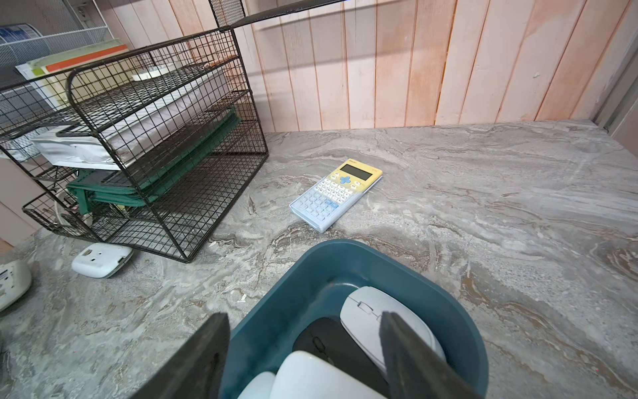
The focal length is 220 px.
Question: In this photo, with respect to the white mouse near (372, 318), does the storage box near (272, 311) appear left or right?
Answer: left

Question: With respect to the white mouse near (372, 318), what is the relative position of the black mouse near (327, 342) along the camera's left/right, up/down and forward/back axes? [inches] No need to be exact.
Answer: left 2, down 1, back 0

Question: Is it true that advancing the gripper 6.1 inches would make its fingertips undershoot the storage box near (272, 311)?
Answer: no

